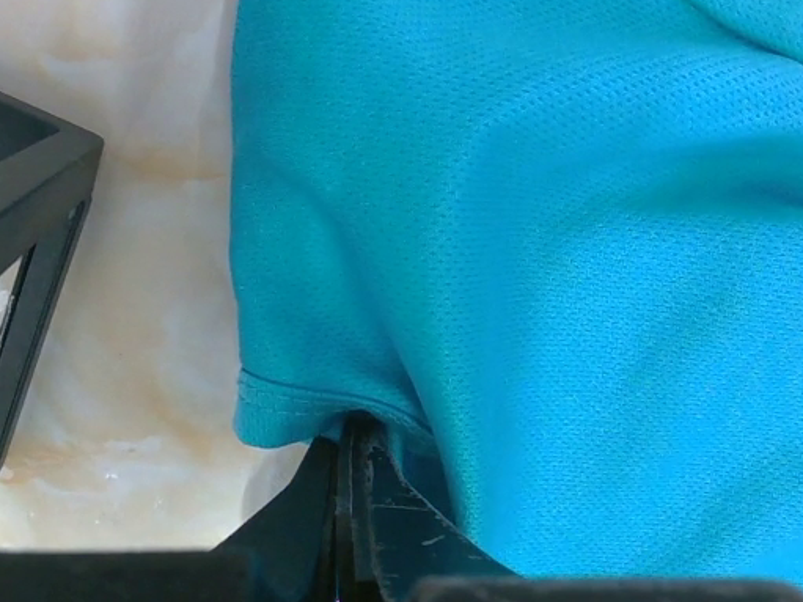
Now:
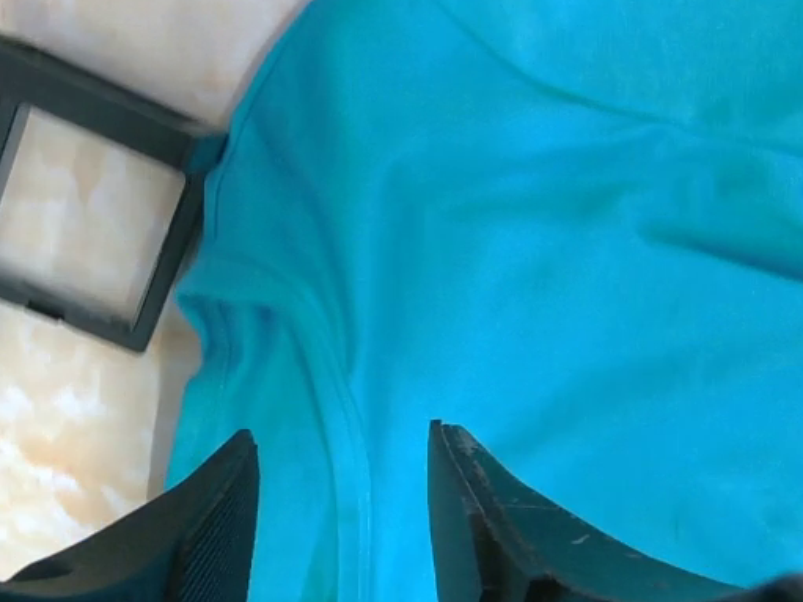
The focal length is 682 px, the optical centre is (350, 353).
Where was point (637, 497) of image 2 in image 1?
out of view
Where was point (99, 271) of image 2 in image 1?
out of view
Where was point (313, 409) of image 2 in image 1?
hidden
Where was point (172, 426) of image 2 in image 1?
hidden
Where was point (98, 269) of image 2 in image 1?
out of view
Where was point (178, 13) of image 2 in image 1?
out of view
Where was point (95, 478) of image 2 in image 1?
out of view
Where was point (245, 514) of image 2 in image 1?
on the gripper
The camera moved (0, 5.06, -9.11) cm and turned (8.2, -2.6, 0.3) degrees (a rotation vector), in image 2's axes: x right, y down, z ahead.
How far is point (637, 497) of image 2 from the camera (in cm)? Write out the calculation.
Match in image 1: out of view, so can't triangulate
Estimated depth ≈ 26.8 cm
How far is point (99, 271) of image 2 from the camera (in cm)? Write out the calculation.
Match in image 1: out of view, so can't triangulate
Estimated depth ≈ 23.3 cm
